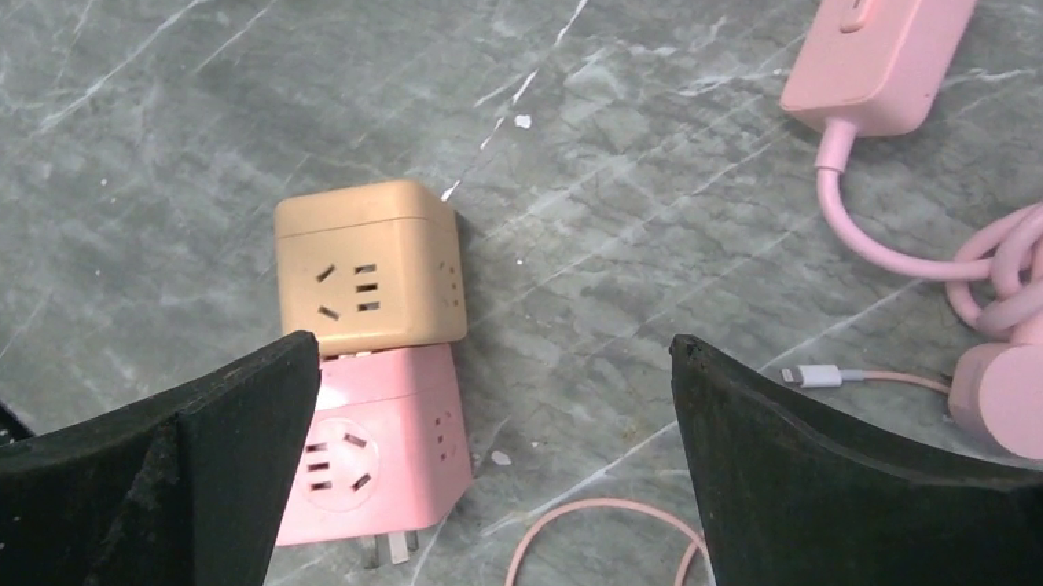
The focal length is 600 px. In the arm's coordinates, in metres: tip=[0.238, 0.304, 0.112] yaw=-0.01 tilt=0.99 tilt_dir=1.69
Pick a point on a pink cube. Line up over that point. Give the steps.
Pink cube: at (377, 446)
Going straight down, the gripper lands at: (549, 341)
Gap right in the image ≈ -0.049 m
Gap up in the image ≈ -0.034 m
Image right, in the arm's axes = (cos(yaw), sin(yaw)) = (cos(-0.01), sin(-0.01)) = (1.000, -0.010)
Image up, in the arm's axes = (-sin(yaw), cos(yaw)) = (0.010, 1.000)
Move = gap right · image right + gap up · image up = -0.049 · (1.000, -0.010) + (-0.034) · (0.010, 1.000) = (-0.049, -0.034) m
Goal = tip + move = (0.238, 0.304) + (-0.049, -0.034) = (0.189, 0.270) m
Length of the move = √((-0.049)² + (-0.034)²) = 0.060 m
Already lined up (within 0.02 m)? 0.060 ≥ 0.02, so no
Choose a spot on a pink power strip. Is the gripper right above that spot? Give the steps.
Pink power strip: at (889, 26)
Going straight down, the gripper lands at: (549, 341)
Gap right in the image ≈ 0.119 m
Gap up in the image ≈ 0.102 m
Image right, in the arm's axes = (cos(yaw), sin(yaw)) = (cos(-0.01), sin(-0.01)) = (1.000, -0.010)
Image up, in the arm's axes = (-sin(yaw), cos(yaw)) = (0.010, 1.000)
Move = gap right · image right + gap up · image up = 0.119 · (1.000, -0.010) + 0.102 · (0.010, 1.000) = (0.120, 0.101) m
Goal = tip + move = (0.238, 0.304) + (0.120, 0.101) = (0.358, 0.405) m
Length of the move = √(0.120² + 0.101²) = 0.157 m
Lined up (within 0.02 m)? 0.157 ≥ 0.02, so no
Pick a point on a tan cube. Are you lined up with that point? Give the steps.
Tan cube: at (366, 267)
Going straight down, the gripper lands at: (549, 341)
Gap right in the image ≈ -0.054 m
Gap up in the image ≈ 0.025 m
Image right, in the arm's axes = (cos(yaw), sin(yaw)) = (cos(-0.01), sin(-0.01)) = (1.000, -0.010)
Image up, in the arm's axes = (-sin(yaw), cos(yaw)) = (0.010, 1.000)
Move = gap right · image right + gap up · image up = -0.054 · (1.000, -0.010) + 0.025 · (0.010, 1.000) = (-0.054, 0.026) m
Goal = tip + move = (0.238, 0.304) + (-0.054, 0.026) = (0.184, 0.330) m
Length of the move = √((-0.054)² + 0.026²) = 0.060 m
Lined up (within 0.02 m)? 0.060 ≥ 0.02, so no
